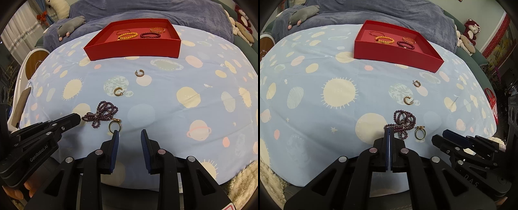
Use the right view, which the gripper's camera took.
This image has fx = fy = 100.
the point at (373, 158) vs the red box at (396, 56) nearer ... the point at (373, 158)
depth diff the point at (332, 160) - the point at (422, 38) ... -22.2cm
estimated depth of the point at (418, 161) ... 6.4cm
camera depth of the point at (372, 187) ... 9.6cm
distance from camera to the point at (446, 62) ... 36.8cm
